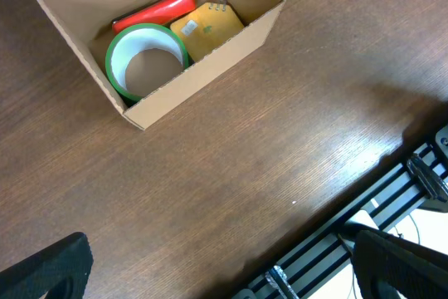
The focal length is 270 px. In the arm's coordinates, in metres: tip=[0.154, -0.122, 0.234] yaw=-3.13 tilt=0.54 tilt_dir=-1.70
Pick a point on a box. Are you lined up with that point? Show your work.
Box: pixel (81, 17)
Where the gripper would land: (208, 190)
Offset right in the image ~ -0.147 m
Offset up in the image ~ 0.195 m
Image right, in the arm's axes = (cos(yaw), sin(yaw)) = (cos(-3.13), sin(-3.13)) = (-1.000, -0.012)
Image up, in the arm's axes = (-sin(yaw), cos(yaw)) = (0.012, -1.000)
Move = offset right * image right + offset up * image up = -0.147 * (-1.000, -0.012) + 0.195 * (0.012, -1.000) = (0.149, -0.193) m
New position = tip + move = (0.154, -0.122) + (0.149, -0.193) = (0.303, -0.315) m
Length of the move = sqrt(0.149**2 + (-0.193)**2) = 0.244 m
Lined up (within 0.02 m)? 0.244 >= 0.02, so no
